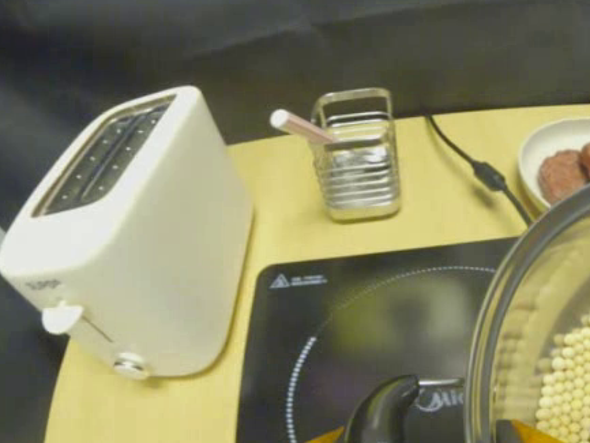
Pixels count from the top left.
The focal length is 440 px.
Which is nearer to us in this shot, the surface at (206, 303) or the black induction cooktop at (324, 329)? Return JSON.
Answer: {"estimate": "black induction cooktop at (324, 329)"}
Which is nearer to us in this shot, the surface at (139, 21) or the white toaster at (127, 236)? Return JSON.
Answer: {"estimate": "white toaster at (127, 236)"}
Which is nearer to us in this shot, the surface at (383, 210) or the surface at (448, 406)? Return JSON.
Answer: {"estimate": "surface at (448, 406)"}
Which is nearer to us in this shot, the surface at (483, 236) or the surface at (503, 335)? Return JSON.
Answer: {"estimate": "surface at (503, 335)"}
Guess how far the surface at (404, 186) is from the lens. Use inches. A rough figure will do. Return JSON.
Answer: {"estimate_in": 18}
